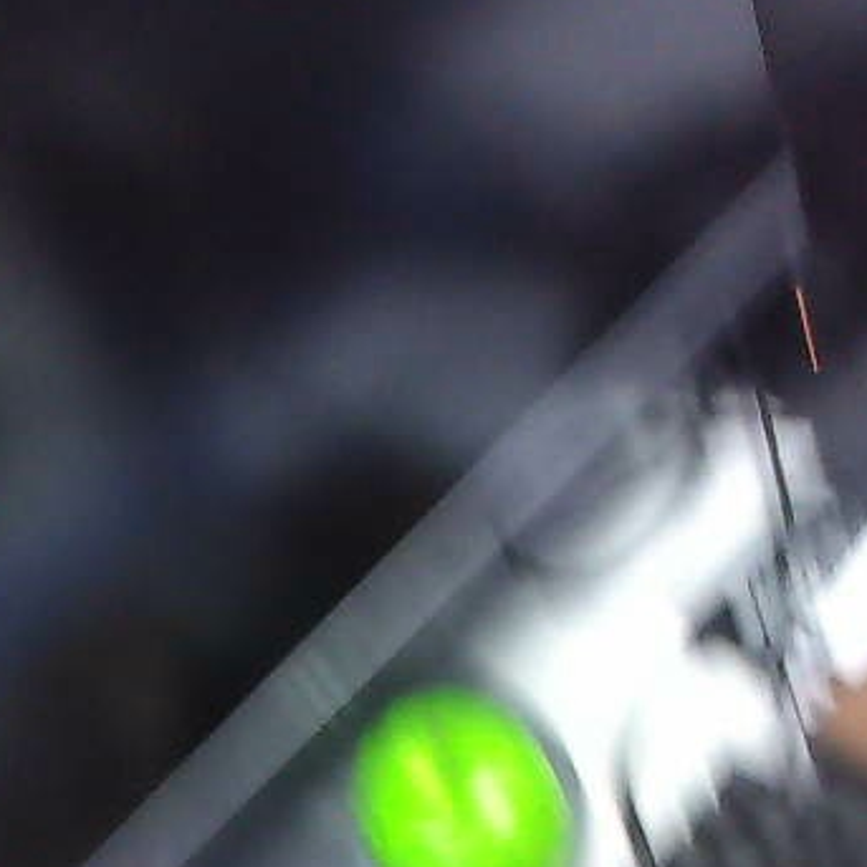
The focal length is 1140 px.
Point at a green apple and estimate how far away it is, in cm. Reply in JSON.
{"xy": [466, 810], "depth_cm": 43.9}
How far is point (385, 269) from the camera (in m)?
0.387
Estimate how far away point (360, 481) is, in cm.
40.9
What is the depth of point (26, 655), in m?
0.352
